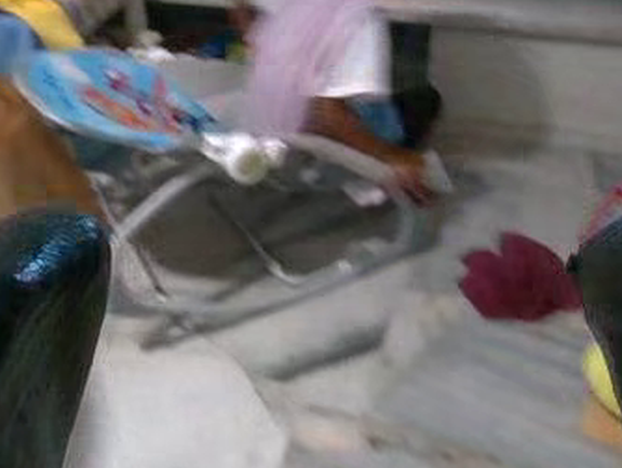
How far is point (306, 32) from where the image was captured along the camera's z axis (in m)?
1.142

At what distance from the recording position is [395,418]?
107.6 centimetres

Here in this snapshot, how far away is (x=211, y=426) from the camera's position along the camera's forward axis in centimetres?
106.7

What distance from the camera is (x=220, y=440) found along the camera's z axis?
1.048 meters

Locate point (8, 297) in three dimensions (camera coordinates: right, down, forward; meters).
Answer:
(-0.029, 0.006, 0.073)

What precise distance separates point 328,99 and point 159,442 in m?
0.571

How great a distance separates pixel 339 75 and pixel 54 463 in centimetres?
109.4

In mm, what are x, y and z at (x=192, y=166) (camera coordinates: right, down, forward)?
(-178, -101, 1129)

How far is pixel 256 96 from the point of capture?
121.7 cm

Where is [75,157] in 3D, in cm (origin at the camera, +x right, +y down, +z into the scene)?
(-40.9, -13.2, 129.4)

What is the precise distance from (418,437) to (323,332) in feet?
0.771

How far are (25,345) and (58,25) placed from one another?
4.343 ft

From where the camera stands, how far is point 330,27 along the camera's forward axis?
3.717 ft

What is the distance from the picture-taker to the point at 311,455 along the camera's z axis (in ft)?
3.375

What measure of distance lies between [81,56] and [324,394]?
659 mm

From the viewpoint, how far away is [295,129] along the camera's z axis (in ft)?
3.922

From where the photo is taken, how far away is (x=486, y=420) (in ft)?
3.521
